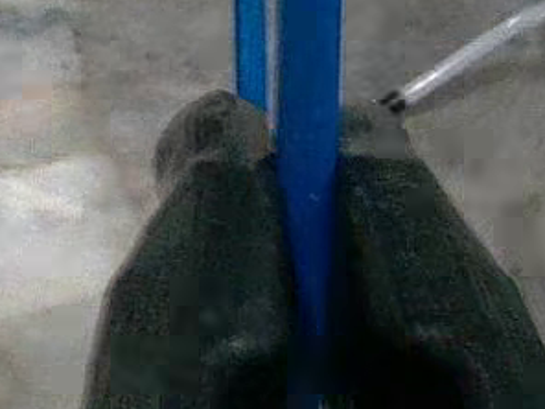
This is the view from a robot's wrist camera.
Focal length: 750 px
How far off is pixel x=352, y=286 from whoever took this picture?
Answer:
~6.7 cm
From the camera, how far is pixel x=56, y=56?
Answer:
~73.0 cm
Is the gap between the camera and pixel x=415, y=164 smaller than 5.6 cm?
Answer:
no
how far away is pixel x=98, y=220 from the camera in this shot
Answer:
~77.3 cm
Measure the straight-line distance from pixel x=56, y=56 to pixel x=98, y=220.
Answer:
~17.3 cm
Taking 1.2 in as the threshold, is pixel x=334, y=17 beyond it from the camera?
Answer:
yes
